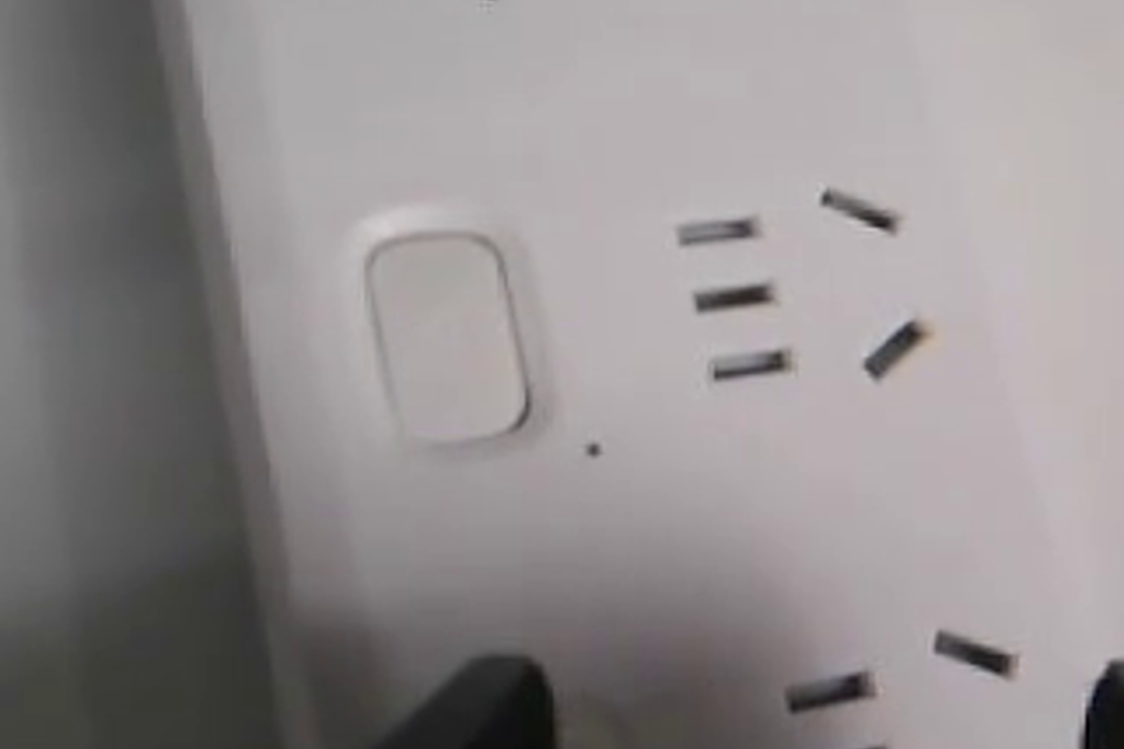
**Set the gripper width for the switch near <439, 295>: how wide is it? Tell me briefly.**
Best guess: 1.1 cm.

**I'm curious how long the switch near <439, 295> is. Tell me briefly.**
Around 1.8 cm long.

